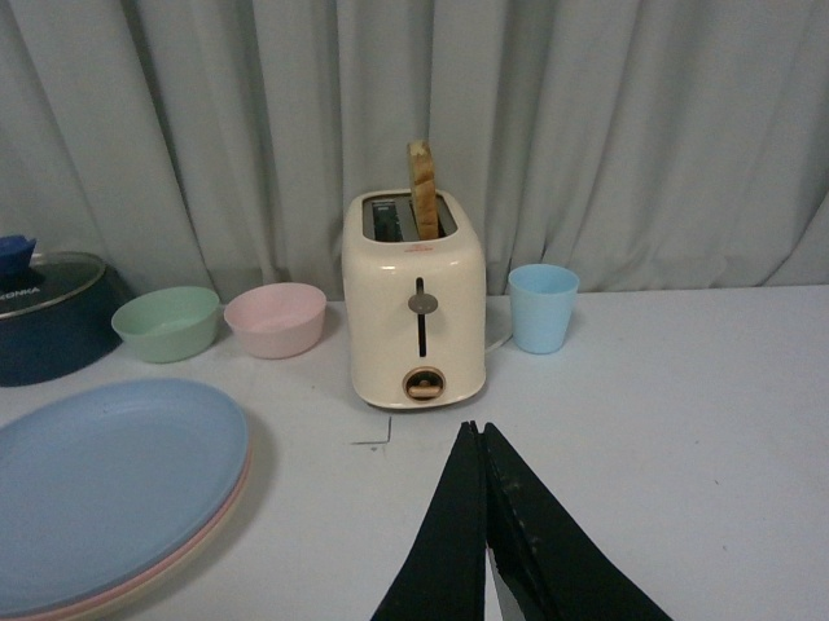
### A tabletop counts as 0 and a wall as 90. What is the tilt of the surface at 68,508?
about 2°

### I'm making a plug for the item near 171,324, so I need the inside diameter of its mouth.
about 0.109 m

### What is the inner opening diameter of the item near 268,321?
about 0.107 m

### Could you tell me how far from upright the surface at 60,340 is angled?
about 4°

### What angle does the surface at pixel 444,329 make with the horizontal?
about 87°

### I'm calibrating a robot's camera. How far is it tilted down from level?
about 29°

